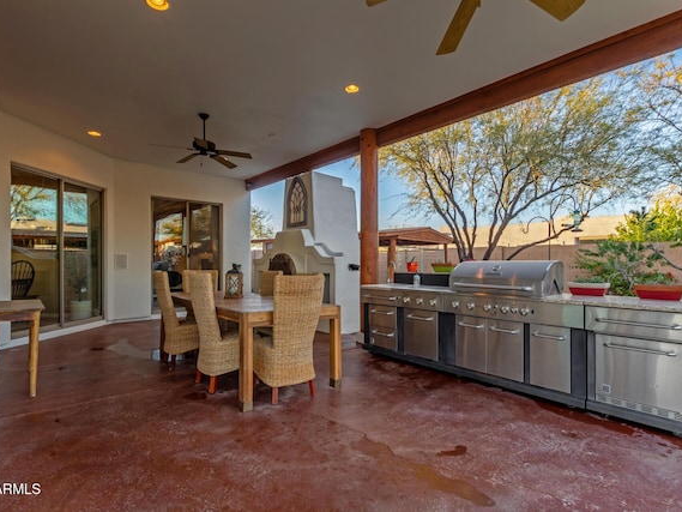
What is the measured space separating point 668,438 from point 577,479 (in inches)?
37.7

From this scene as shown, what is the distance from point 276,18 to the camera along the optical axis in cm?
282

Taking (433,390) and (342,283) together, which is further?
(342,283)

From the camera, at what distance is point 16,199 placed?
16.6 feet

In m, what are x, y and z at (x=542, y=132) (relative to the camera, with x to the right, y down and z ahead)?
(2.59, -1.59, 4.80)

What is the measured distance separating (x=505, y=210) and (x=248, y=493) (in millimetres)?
4732

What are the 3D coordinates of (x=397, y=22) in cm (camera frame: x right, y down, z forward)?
(43, -180, 287)

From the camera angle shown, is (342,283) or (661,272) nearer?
(661,272)

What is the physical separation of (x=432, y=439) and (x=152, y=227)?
21.9 ft

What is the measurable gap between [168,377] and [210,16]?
3142mm

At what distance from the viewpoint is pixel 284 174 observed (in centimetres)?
719

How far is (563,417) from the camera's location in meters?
2.70

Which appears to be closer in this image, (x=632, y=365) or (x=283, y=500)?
(x=283, y=500)

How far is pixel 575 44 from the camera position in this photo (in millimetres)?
3161

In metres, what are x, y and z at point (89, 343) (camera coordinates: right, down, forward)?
(-3.39, 1.18, 4.99)

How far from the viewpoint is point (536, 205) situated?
16.1 feet

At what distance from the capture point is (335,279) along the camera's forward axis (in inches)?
220

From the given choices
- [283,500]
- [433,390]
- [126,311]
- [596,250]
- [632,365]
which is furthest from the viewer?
[126,311]

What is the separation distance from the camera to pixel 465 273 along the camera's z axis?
3.60 metres

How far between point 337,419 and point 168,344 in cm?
204

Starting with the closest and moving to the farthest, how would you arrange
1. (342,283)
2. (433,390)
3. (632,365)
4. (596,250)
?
(632,365) → (433,390) → (596,250) → (342,283)

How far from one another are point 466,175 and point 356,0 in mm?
3540

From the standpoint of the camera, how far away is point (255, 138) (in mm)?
5556
